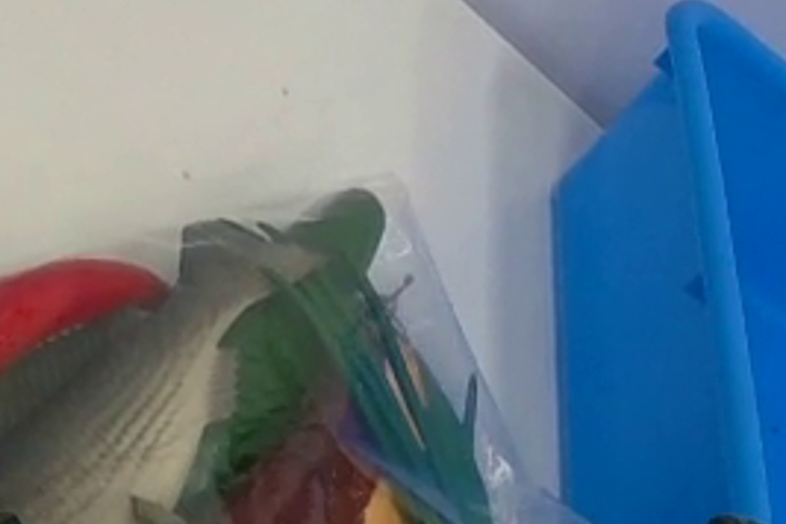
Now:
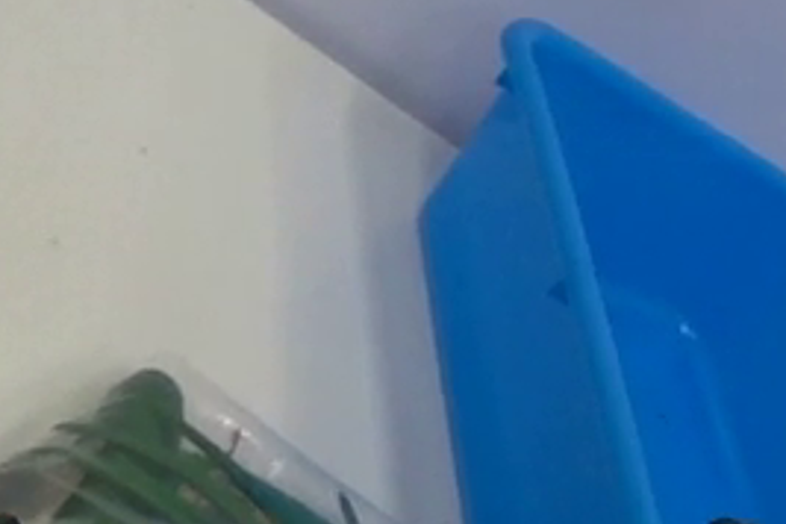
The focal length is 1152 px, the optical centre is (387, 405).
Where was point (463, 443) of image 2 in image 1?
[572, 430]
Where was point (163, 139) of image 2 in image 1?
[307, 84]
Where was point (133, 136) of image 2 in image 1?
[278, 77]
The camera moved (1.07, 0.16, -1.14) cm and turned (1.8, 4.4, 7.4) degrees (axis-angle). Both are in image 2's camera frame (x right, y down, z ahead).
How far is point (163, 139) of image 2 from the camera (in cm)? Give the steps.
In image 1: (307, 84)
Lens distortion: small
Without the rotation = (307, 84) rotated by (-1.8, -4.4, -7.4) degrees = (180, 138)
Shift in x = 180 - 163 = 17 px
Pixels from centre = 180 - 387 = -207 px
Depth = (focal length * move right - pixels from centre * move ahead) / shift = (1152 * 1.07 - (-207) * (-1.14)) / 17 = (1232.64 - 235.98) / 17 = 996.66 / 17 = 58.6 cm
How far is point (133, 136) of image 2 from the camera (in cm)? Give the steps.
In image 1: (278, 77)
Lens distortion: small
Without the rotation = (278, 77) rotated by (-1.8, -4.4, -7.4) degrees = (150, 135)
Shift in x = 150 - 133 = 17 px
Pixels from centre = 150 - 387 = -237 px
Depth = (focal length * move right - pixels from centre * move ahead) / shift = (1152 * 1.07 - (-237) * (-1.14)) / 17 = (1232.64 - 270.18) / 17 = 962.46 / 17 = 56.6 cm
